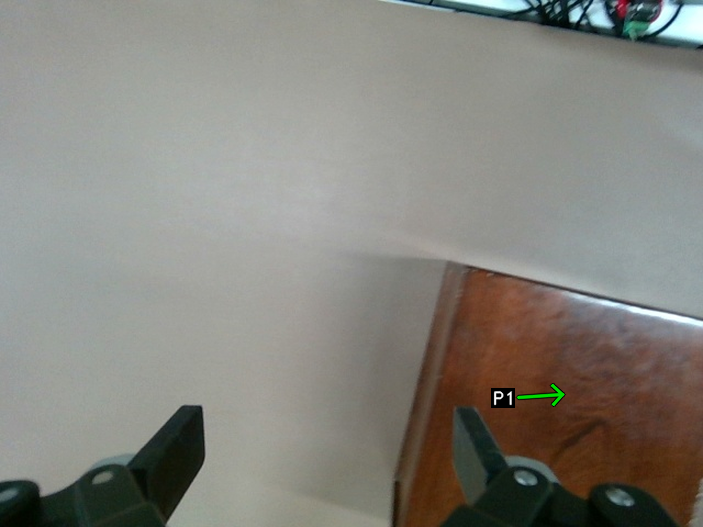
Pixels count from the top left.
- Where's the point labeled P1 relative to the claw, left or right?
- Right
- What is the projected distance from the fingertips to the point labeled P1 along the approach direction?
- About 234mm
